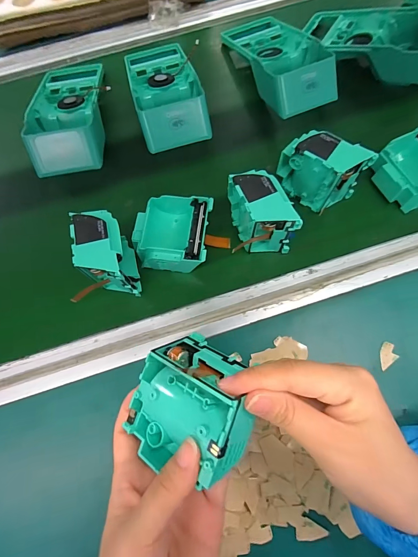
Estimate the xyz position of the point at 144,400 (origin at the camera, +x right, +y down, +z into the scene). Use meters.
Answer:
(-0.043, 0.082, 0.214)

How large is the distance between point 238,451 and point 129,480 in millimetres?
72

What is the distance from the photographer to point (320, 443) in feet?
0.565

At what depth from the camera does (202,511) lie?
0.196 m

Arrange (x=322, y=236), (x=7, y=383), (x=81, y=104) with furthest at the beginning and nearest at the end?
(x=81, y=104) → (x=322, y=236) → (x=7, y=383)

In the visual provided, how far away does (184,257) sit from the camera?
310 mm

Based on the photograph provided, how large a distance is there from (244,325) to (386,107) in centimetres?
37.9

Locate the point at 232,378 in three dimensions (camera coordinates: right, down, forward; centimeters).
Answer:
(1.4, 5.8, 18.5)

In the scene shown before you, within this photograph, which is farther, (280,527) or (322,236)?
(322,236)

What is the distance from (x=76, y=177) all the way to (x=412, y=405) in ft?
1.436

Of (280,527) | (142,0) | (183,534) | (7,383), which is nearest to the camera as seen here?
(183,534)

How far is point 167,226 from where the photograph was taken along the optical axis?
0.351 m

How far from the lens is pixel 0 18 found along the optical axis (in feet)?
1.418

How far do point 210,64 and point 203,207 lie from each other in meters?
0.262

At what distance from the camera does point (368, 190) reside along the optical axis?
0.367m

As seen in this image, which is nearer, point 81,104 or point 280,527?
point 280,527

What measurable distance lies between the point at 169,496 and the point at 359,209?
0.341m

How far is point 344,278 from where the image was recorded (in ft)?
1.083

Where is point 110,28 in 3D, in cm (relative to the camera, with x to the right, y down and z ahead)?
(-14.6, -37.0, 46.1)

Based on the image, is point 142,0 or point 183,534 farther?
point 142,0

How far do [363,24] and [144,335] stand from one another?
49.5 cm

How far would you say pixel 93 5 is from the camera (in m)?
0.444

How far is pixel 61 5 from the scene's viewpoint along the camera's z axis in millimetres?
437
